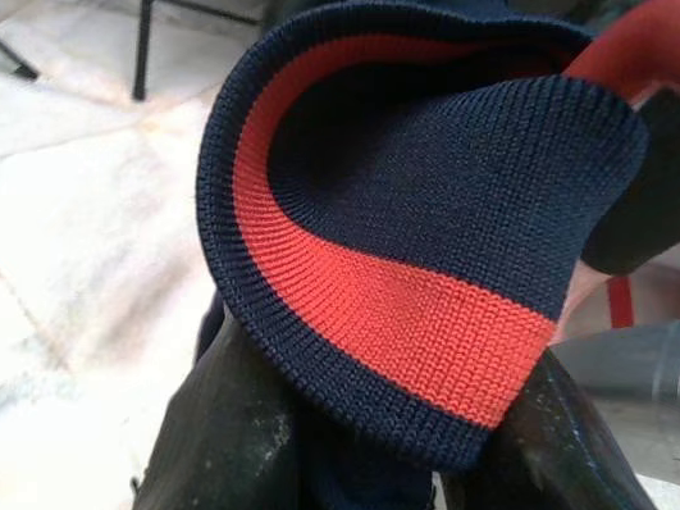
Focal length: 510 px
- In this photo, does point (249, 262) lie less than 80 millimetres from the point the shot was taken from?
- yes
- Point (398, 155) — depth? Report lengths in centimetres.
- 7 centimetres
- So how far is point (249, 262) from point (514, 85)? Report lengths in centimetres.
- 4 centimetres
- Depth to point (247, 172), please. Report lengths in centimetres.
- 7 centimetres
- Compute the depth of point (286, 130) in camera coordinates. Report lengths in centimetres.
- 7 centimetres
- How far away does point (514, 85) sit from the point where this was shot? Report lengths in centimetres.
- 6 centimetres
